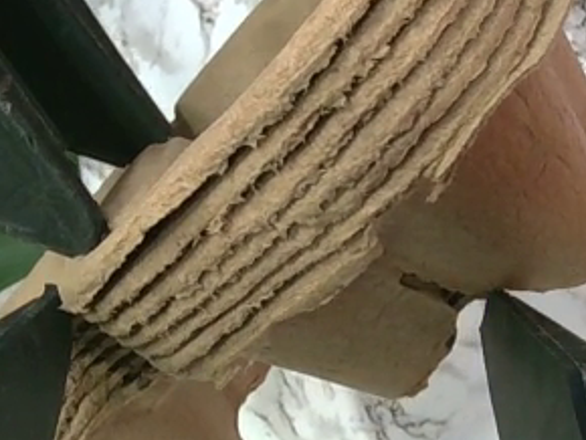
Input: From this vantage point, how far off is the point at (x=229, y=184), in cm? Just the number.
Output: 12
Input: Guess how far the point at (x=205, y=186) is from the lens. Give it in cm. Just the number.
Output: 12
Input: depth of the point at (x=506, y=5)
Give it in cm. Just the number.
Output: 11
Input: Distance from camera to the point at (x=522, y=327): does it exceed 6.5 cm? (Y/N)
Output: Y
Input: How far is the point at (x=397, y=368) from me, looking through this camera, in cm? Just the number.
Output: 16
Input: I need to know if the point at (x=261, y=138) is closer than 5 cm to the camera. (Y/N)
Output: N
